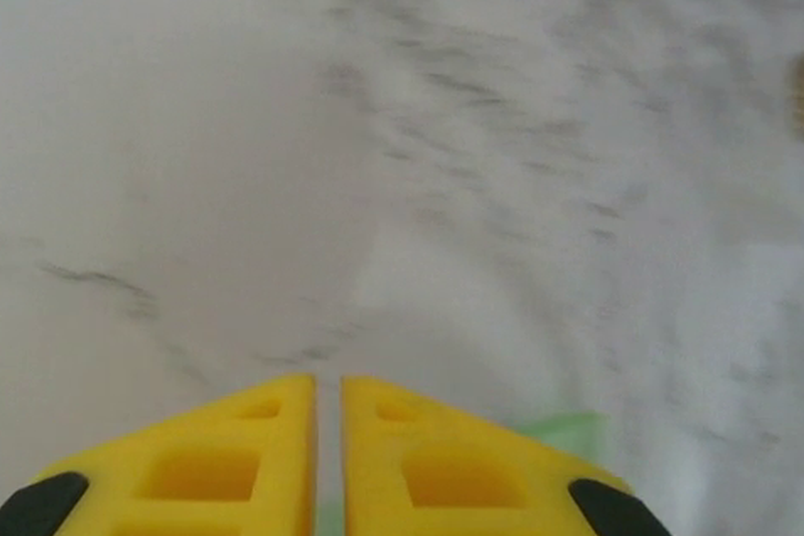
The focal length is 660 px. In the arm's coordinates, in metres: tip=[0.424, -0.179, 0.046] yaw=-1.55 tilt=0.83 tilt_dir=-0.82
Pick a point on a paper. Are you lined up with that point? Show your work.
Paper: pixel (565, 430)
Spot straight below the gripper: (225, 368)
Gap right in the picture ≈ 0.106 m
Gap up in the picture ≈ -0.033 m
Picture right, in the arm's axes = (cos(yaw), sin(yaw)) = (cos(-1.55), sin(-1.55)) = (0.021, -1.000)
Picture up, in the arm's axes = (-sin(yaw), cos(yaw)) = (1.000, 0.021)
Move = gap right × picture right + gap up × picture up = 0.106 × (0.021, -1.000) + (-0.033) × (1.000, 0.021) = (-0.031, -0.107) m
New position = tip + move = (0.424, -0.179) + (-0.031, -0.107) = (0.393, -0.286) m
Distance to move = √((-0.031)² + (-0.107)²) = 0.111 m
Lined up (within 0.02 m)? 0.111 ≥ 0.02, so no
